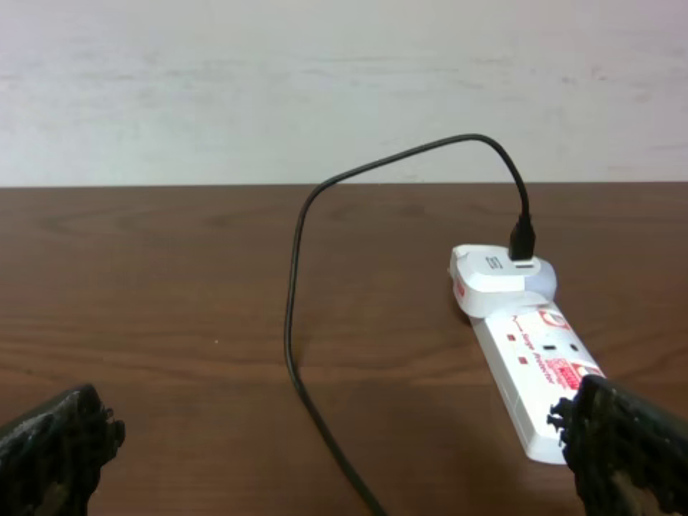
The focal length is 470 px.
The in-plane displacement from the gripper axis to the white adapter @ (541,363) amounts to 13.4 centimetres right and 11.4 centimetres down.
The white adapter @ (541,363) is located 24.4 centimetres from the end effector's fingertips.
